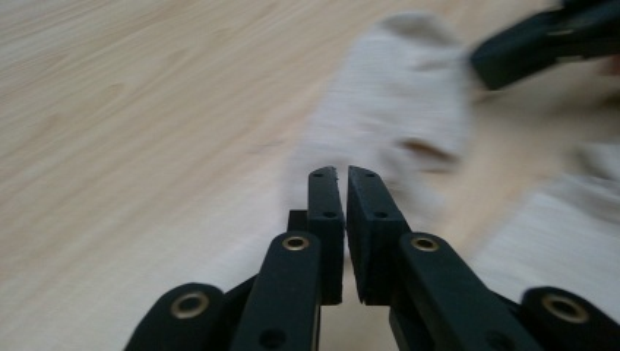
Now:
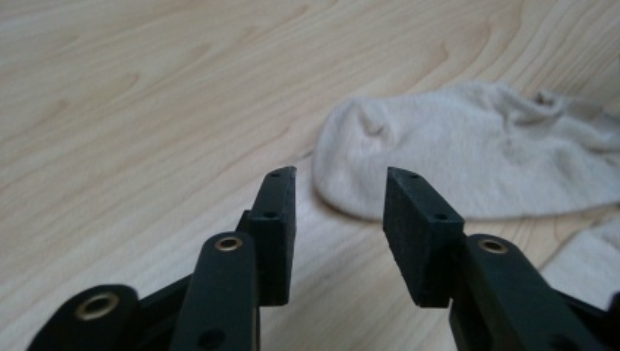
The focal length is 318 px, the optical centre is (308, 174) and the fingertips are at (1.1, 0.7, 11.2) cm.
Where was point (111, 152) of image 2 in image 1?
[100, 157]
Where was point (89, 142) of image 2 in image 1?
[80, 150]
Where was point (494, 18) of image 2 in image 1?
out of view
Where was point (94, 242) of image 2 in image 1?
[87, 238]
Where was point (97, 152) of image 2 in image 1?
[87, 159]
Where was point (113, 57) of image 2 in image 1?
[98, 71]
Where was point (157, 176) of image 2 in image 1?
[140, 175]
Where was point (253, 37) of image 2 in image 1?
[225, 38]
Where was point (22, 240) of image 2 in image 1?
[29, 241]
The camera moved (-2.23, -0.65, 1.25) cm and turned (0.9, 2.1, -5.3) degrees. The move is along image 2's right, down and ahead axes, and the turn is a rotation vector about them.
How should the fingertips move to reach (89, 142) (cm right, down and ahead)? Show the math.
Match in image 1: (80, 150)
Lens distortion: small
Without the rotation = (80, 150) rotated by (-0.9, -2.1, 5.3) degrees = (65, 132)
Parallax in x = 65 - 89 = -24 px
Pixels from centre = 65 - 308 = -243 px
Depth = (focal length * move right - pixels from centre * move ahead) / parallax = (318 * (-2.23) - (-243) * 1.25) / (-24) = (-709.14 - (-303.75)) / (-24) = -405.39 / (-24) = 16.9 cm
Right of the camera ~ -11.8 cm
Down from the camera ~ -1.7 cm
From the fingertips = (right, down, depth) - fingertips = (-11.8, -1.7, 16.9) - (1.1, 0.7, 11.2) = (-12.9, -2.4, 5.7) cm
Would closing now pinch that exact spot? no
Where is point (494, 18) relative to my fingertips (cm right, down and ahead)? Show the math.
Match in image 1: out of view, so can't triangulate
Estimated depth ~ 24.0 cm
Right of the camera ~ 14.3 cm
Down from the camera ~ -12.0 cm
From the fingertips = (right, down, depth) - fingertips = (14.3, -12.0, 24.0) - (1.1, 0.7, 11.2) = (13.2, -12.7, 12.8) cm
Would closing now pinch that exact spot? no
